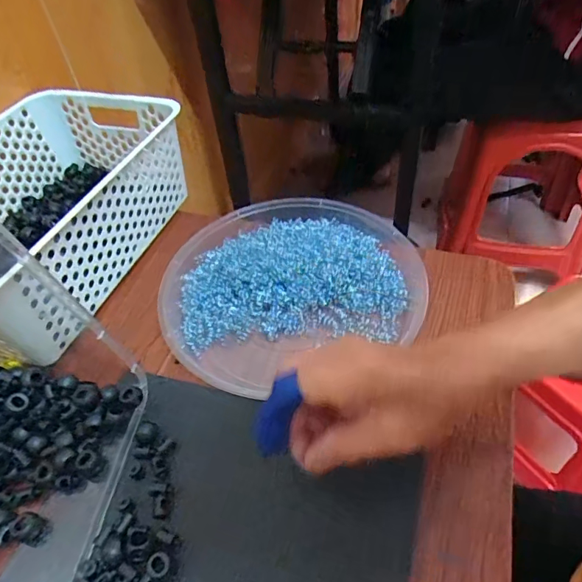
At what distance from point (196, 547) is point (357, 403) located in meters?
0.152

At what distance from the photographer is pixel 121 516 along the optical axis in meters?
0.301

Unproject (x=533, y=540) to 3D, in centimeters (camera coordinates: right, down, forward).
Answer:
(23.1, 23.8, 43.0)

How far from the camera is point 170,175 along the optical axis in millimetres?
503

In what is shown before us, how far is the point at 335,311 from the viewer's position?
0.413 metres

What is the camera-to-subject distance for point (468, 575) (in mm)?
281

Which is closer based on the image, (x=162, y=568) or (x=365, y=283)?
(x=162, y=568)

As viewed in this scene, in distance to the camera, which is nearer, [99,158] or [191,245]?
[191,245]

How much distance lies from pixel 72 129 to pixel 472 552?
60.0 cm

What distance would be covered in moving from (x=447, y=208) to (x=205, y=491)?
3.111ft

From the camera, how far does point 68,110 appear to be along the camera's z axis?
1.785 ft

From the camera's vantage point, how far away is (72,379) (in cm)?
35.4

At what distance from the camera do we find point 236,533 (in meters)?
0.299

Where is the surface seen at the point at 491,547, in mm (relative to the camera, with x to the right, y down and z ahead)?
(129, 165, 290)

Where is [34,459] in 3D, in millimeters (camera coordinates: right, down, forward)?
(-187, 123, 329)

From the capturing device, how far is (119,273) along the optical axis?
0.460 meters

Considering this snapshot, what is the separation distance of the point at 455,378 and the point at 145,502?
22.1 centimetres

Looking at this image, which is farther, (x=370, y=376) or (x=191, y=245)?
(x=191, y=245)

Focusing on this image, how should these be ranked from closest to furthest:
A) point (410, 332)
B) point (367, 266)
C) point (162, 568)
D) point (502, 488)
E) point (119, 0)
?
point (162, 568), point (502, 488), point (410, 332), point (367, 266), point (119, 0)

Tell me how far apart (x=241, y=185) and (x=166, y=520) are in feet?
2.768

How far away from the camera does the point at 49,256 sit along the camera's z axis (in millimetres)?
361

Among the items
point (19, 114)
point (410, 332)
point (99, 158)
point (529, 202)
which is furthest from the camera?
point (529, 202)
